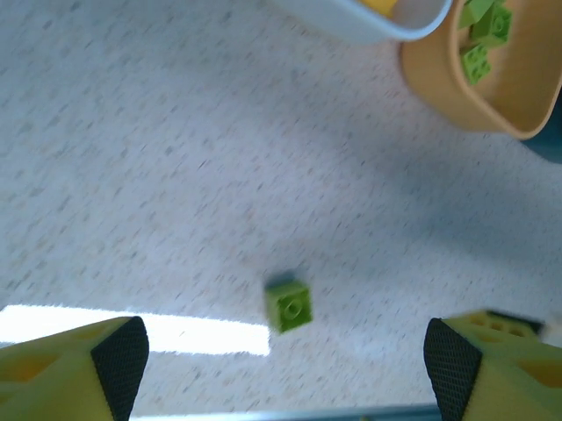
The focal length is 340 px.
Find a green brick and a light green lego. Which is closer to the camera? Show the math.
Green brick: at (287, 300), depth ≈ 27.0 cm
Light green lego: at (475, 63), depth ≈ 33.3 cm
Comparison: 27.0 < 33.3
Answer: green brick
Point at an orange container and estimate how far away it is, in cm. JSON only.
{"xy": [512, 101], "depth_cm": 35.7}
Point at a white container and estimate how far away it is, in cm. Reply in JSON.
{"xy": [348, 19], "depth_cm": 22.8}
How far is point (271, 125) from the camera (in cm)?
26.5
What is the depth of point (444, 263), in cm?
38.5
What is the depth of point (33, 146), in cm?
19.8
